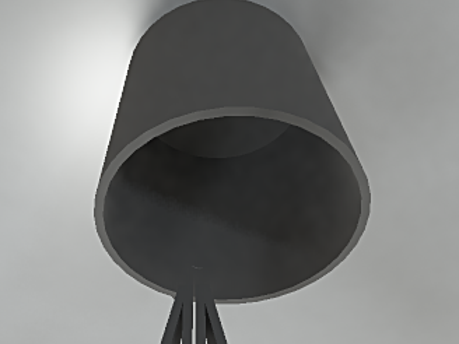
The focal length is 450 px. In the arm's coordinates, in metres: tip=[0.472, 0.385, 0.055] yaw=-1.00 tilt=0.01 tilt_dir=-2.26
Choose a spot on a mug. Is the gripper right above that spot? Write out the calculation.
Mug: at (228, 172)
Spot straight below the gripper: (193, 94)
Gap right in the image ≈ 0.019 m
Gap up in the image ≈ -0.039 m
Image right, in the arm's axes = (cos(yaw), sin(yaw)) = (cos(-1.00), sin(-1.00)) = (0.540, -0.841)
Image up, in the arm's axes = (-sin(yaw), cos(yaw)) = (0.841, 0.540)
Move = gap right × image right + gap up × image up = 0.019 × (0.540, -0.841) + (-0.039) × (0.841, 0.540) = (-0.023, -0.037) m
Target = tip + move = (0.472, 0.385) + (-0.023, -0.037) = (0.449, 0.348) m
Length of the move = √((-0.023)² + (-0.037)²) = 0.044 m
Lined up (within 0.02 m)? 0.044 ≥ 0.02, so no
